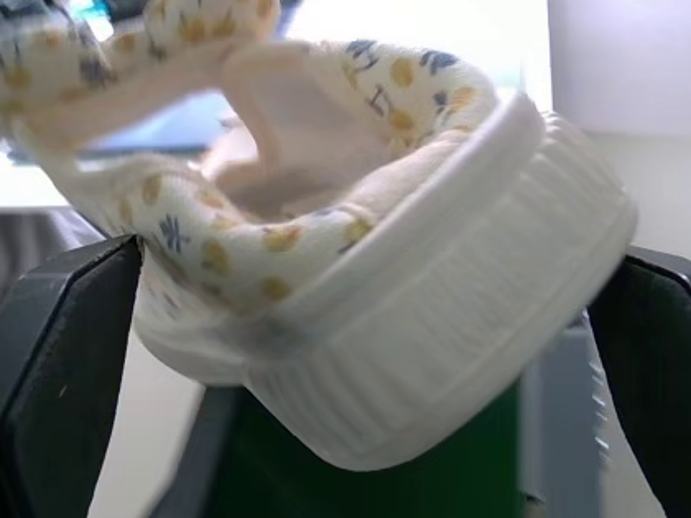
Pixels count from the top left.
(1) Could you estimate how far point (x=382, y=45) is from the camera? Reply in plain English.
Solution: Along the camera's viewing axis, point (x=382, y=45) is 11.1 centimeters out.
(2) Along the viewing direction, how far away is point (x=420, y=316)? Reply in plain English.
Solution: The depth of point (x=420, y=316) is 8.3 centimeters.
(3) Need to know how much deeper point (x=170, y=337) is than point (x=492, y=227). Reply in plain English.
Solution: The additional distance from the camera to point (x=170, y=337), beyond point (x=492, y=227), is 2.7 centimeters.
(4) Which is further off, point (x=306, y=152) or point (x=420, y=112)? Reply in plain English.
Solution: Comparing how far point (x=306, y=152) and point (x=420, y=112) are from the camera, the farther is point (x=306, y=152).
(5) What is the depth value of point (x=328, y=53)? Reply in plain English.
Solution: Point (x=328, y=53) lies at roughly 12.6 centimeters from the camera.
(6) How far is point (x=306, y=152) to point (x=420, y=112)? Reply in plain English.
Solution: Point (x=306, y=152) and point (x=420, y=112) are 3.0 centimeters apart.
